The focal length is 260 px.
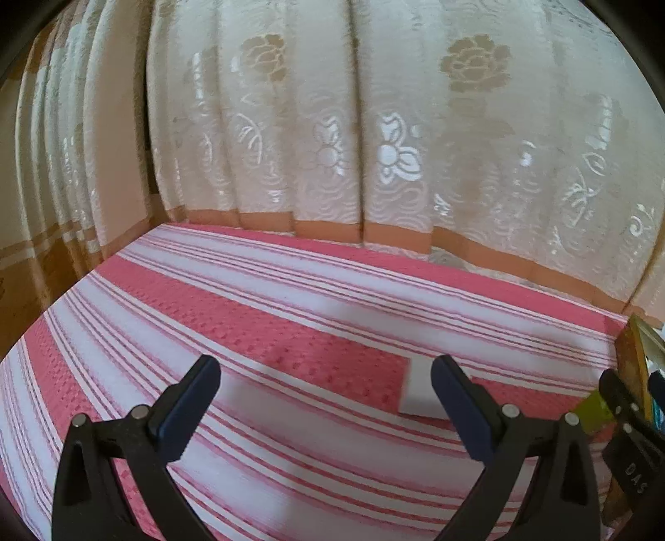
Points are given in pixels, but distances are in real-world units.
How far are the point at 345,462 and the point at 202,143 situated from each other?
40.9cm

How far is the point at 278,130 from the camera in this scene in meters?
0.276

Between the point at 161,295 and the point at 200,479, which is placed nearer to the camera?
the point at 200,479

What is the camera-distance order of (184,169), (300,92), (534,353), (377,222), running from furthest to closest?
(184,169) > (377,222) > (300,92) > (534,353)

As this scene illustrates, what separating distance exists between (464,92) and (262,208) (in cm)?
31.5

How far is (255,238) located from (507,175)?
34.3cm

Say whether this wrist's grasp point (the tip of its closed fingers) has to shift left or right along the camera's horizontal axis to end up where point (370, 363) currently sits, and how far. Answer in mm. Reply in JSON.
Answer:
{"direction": "right", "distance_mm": 35}

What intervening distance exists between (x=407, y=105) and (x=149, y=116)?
42.6cm

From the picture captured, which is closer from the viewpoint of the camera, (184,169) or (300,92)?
(300,92)

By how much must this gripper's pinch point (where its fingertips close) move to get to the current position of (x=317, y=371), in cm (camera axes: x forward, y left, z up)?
(4.9, 0.5, -2.9)

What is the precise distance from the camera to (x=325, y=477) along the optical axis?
116 mm

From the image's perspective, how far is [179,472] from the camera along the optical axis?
0.345ft

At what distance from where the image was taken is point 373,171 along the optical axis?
26.2 cm

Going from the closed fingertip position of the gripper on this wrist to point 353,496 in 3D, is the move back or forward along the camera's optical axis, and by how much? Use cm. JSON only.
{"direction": "back", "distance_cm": 2.5}

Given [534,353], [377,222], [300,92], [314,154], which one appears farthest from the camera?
[377,222]

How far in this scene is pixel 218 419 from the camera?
5.57 inches

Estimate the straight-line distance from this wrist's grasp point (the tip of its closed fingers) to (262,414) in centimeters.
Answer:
6.8

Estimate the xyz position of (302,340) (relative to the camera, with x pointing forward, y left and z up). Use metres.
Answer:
(0.204, 0.019, -0.046)

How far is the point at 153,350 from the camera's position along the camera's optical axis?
0.597 feet

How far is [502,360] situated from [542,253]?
0.188 m

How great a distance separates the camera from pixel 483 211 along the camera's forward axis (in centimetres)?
25.7

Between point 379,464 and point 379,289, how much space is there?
0.575 feet

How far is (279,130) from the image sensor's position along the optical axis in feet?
0.902

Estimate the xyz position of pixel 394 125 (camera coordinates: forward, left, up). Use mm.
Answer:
(218, -71, 164)

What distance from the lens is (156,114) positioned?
0.959 feet

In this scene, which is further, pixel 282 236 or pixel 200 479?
pixel 282 236

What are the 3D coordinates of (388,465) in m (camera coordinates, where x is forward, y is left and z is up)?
(0.120, -0.038, -0.108)
